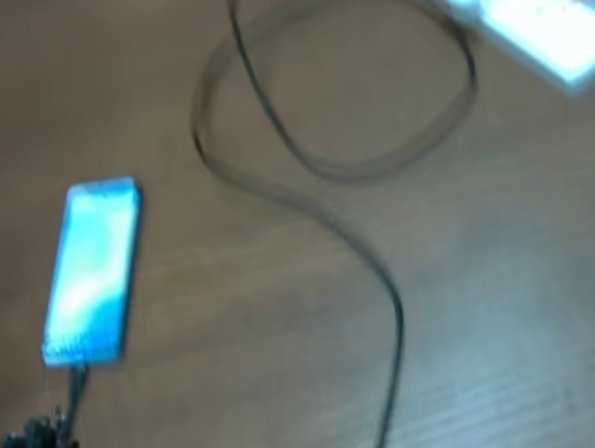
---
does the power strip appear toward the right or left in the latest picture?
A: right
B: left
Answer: A: right
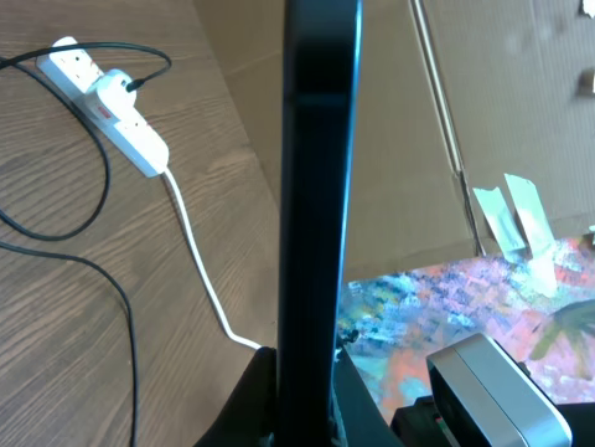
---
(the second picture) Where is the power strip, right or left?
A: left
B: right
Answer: A: left
